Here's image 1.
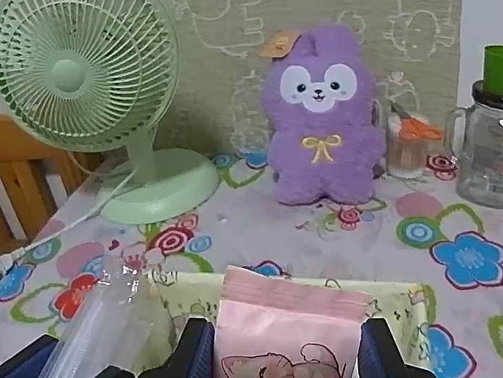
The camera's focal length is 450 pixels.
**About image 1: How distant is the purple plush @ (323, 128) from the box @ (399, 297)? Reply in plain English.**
10.6 in or so.

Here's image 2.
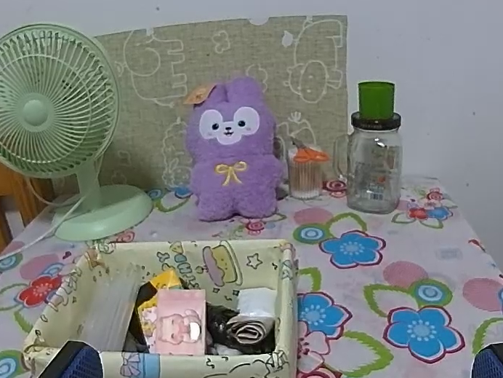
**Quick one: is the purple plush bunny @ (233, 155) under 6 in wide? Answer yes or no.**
Yes

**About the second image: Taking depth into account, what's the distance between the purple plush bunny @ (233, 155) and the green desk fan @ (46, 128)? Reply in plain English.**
10.4 in or so.

